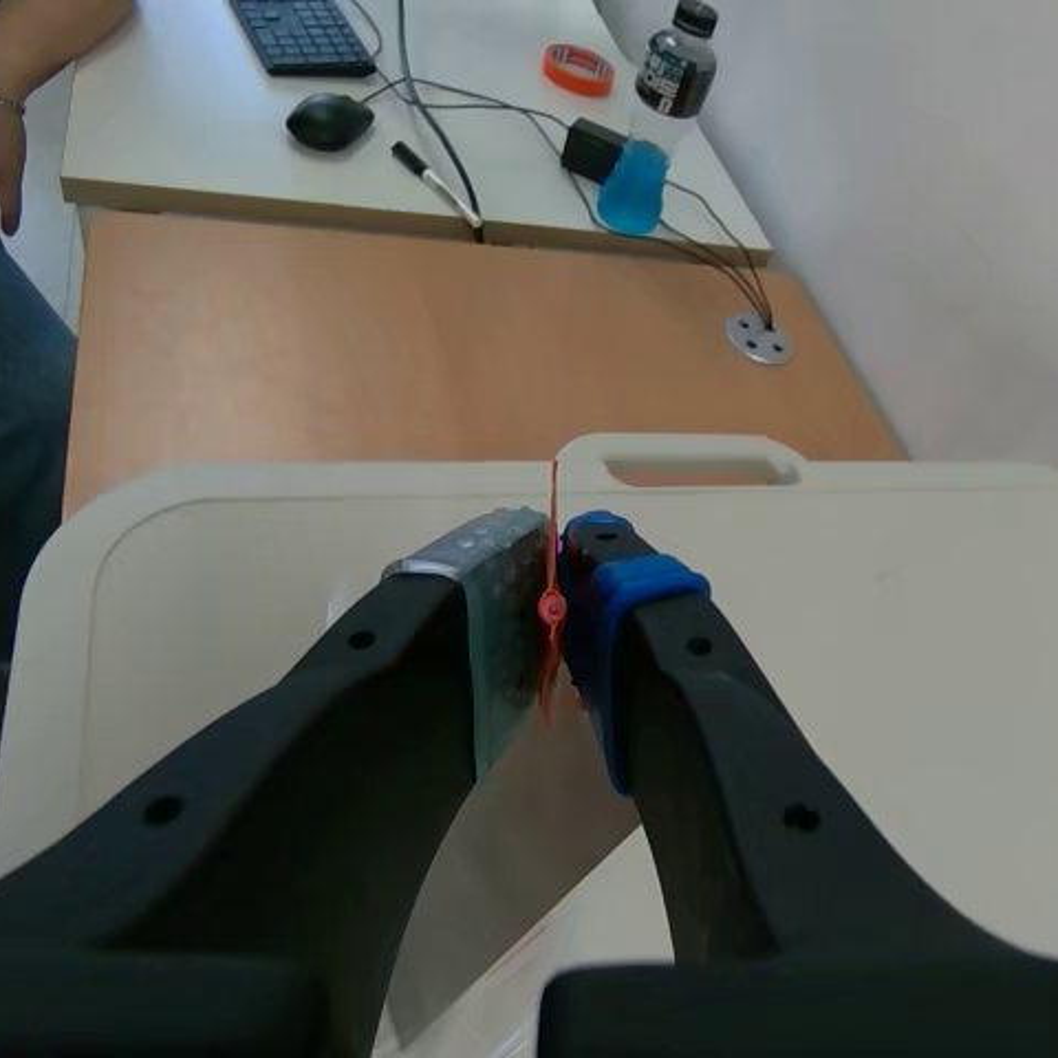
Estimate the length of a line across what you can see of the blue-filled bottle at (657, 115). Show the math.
Physical span ≈ 5.7 cm
Opposite edges: (635, 107), (691, 127)
Apparent span = √((691 − 635)² + (127 − 107)²) = 59 px
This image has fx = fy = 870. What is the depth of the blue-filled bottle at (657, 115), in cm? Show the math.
Distance = focal length × physical span ÷ apparent span = 870 × 5.7 ÷ 59 = 84.1 cm
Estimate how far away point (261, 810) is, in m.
0.066
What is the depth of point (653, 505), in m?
0.383
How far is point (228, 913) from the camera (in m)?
0.062
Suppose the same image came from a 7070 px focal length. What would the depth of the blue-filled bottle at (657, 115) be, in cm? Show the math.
Distance = focal length × physical span ÷ apparent span = 7070 × 5.7 ÷ 59 = 683.0 cm
